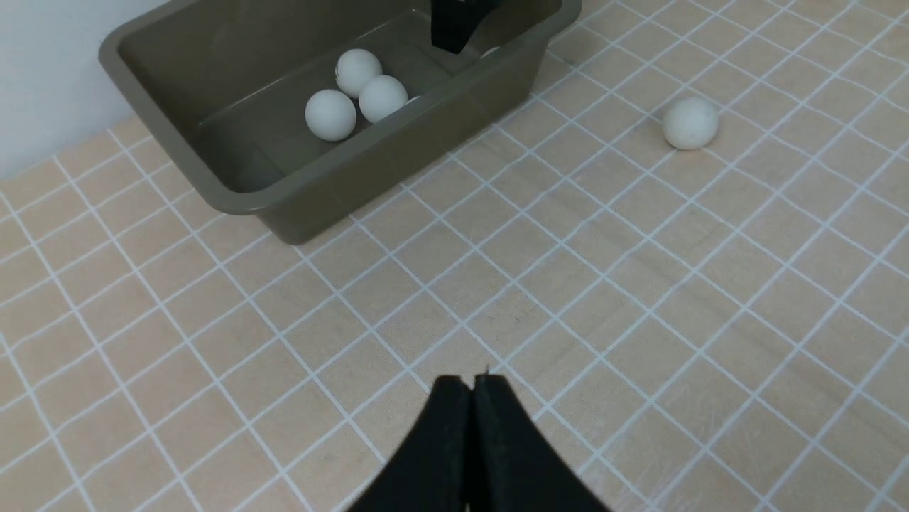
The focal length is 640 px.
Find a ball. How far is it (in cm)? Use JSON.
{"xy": [689, 118], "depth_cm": 47.9}
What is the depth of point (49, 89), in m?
0.515
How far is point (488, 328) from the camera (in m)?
0.424
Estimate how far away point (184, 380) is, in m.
0.416
